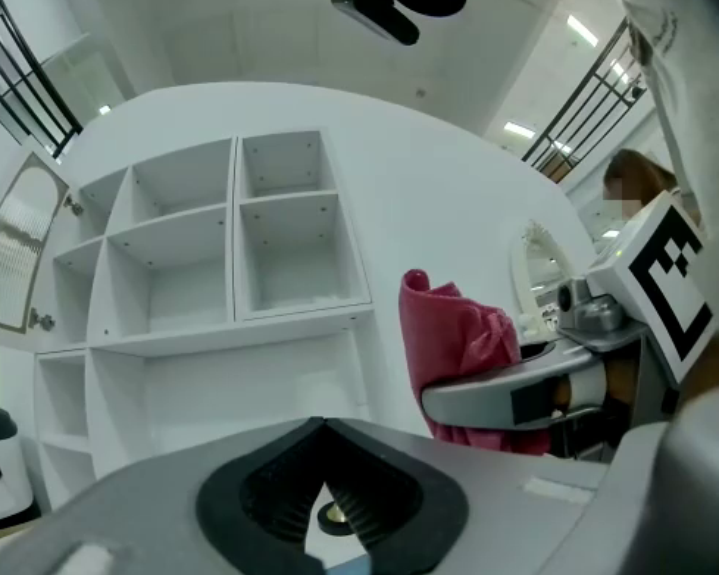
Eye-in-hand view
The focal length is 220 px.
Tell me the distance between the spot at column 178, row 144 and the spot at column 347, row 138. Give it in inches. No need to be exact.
37 in
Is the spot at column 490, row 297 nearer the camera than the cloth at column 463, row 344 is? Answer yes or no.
no
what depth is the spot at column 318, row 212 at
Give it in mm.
603 mm
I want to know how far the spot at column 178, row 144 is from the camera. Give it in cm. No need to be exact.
89 cm
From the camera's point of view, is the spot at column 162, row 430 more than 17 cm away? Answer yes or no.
yes
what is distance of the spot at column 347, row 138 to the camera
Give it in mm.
1066 mm
